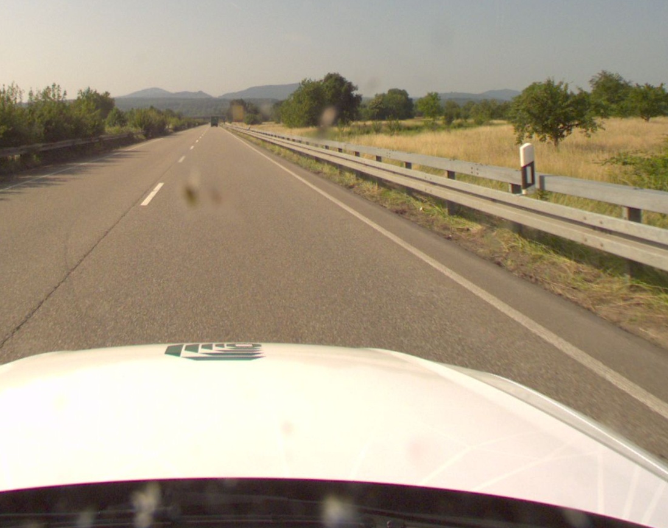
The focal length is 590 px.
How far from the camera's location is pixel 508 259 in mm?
7550

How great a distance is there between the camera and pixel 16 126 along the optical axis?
16.7m

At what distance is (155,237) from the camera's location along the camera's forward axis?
7546 millimetres

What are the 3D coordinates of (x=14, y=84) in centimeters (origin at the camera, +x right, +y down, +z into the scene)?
(-1148, -608, 1883)

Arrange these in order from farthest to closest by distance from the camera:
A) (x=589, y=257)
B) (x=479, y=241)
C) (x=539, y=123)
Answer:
(x=539, y=123), (x=479, y=241), (x=589, y=257)

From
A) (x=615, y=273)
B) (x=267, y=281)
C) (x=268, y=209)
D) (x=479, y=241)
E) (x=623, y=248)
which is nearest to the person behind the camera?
(x=623, y=248)

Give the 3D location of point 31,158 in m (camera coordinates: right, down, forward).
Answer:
(-11.02, -3.53, 19.80)

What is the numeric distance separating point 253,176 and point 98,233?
8.68 metres

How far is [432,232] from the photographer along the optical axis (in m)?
8.57

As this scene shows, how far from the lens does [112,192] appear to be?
12209 millimetres

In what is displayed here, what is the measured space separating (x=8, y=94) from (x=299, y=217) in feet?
47.1

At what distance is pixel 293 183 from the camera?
14584mm

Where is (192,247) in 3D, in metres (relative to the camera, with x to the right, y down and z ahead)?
(-1.73, -0.15, 7.13)

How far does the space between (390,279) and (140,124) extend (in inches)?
2110

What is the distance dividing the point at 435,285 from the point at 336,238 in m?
2.26

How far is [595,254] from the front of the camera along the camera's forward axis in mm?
6835

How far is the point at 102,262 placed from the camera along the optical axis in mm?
6262

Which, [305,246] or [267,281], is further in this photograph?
[305,246]

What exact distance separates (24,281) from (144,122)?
176 ft

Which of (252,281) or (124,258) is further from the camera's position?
(124,258)

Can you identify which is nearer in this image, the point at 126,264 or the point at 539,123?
the point at 126,264

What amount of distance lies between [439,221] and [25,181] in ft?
34.5

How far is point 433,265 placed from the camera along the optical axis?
6.72 m
